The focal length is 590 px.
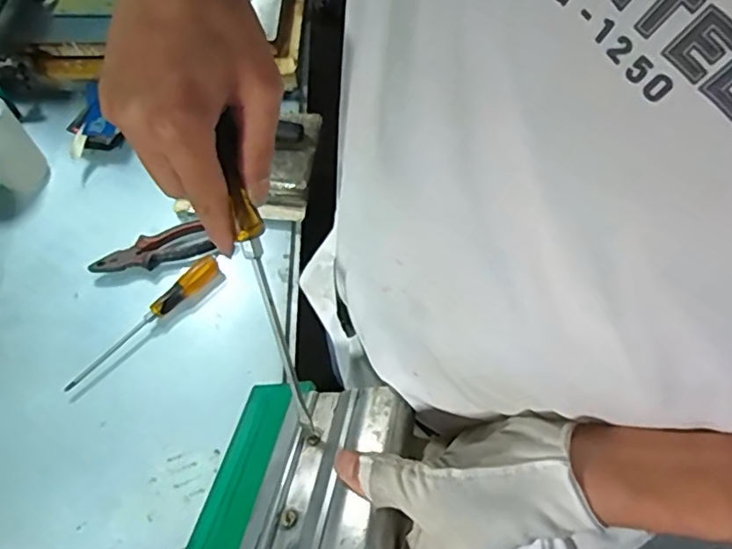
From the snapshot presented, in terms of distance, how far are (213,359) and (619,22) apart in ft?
2.236

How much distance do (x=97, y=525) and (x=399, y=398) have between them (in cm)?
47.1

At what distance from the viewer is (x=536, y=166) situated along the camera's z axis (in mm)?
222

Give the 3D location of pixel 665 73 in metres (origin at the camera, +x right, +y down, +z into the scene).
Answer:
(0.083, -0.056, 0.163)

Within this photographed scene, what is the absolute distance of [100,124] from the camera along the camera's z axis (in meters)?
0.866

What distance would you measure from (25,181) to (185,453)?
1.642 feet

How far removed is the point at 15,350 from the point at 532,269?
73.3 cm

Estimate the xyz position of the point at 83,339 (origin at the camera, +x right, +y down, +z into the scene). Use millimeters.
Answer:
(-373, 85, 761)

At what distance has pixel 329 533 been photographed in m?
0.339

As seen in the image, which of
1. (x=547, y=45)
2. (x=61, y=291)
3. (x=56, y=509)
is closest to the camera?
(x=547, y=45)

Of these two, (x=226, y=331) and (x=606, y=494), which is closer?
(x=606, y=494)

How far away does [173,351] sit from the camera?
76.7cm

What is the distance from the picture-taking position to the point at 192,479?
27.41 inches

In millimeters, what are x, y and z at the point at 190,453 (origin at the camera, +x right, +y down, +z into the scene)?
(-210, 212, 707)

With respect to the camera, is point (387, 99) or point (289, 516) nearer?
point (387, 99)

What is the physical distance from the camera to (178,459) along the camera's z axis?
2.309 ft

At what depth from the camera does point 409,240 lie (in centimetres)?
29.9

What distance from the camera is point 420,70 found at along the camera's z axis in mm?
244

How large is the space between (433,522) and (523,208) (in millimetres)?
175

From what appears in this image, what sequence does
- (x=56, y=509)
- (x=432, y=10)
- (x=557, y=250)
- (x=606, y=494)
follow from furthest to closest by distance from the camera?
(x=56, y=509) → (x=606, y=494) → (x=557, y=250) → (x=432, y=10)

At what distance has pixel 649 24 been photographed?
159 mm

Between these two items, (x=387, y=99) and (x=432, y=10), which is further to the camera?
(x=387, y=99)

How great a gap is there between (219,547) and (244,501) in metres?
0.031
